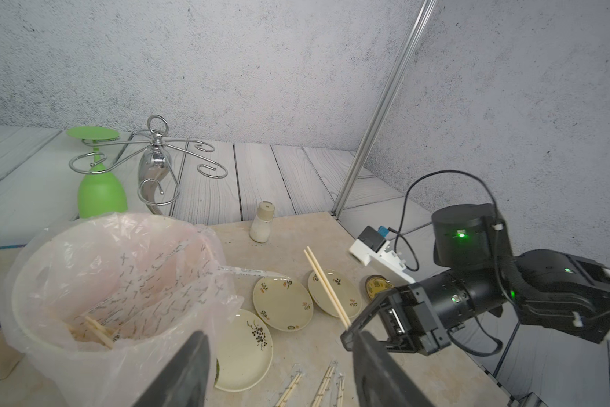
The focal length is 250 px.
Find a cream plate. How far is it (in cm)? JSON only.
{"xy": [281, 297], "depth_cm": 60.3}
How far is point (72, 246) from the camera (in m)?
0.287
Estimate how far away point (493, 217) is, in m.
0.267
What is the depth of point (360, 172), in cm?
96.0
